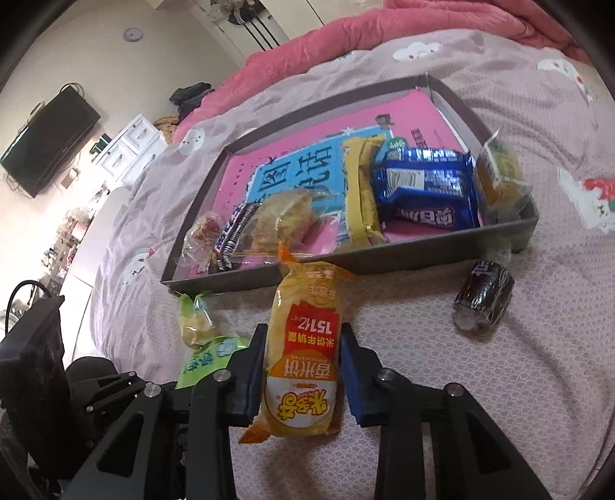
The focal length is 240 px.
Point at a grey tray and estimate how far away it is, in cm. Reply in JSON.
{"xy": [384, 258], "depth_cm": 12.0}
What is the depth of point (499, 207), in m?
0.09
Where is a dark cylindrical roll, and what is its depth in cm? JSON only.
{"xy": [482, 300], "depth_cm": 8.5}
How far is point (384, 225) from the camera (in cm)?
14.5
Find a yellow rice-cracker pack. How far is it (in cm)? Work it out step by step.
Position in the image: (304, 354)
Opposite edges: (265, 344), (338, 359)
Size in the image = sqrt((338 - 265)**2 + (359 - 344)**2) = 75 px
True size ~ 3.2 cm
Distance from the camera = focal length * true size / size in the image = 240 * 3.2 / 75 = 10.2 cm
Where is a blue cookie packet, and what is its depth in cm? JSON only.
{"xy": [427, 189], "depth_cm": 11.6}
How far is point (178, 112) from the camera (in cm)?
159.2
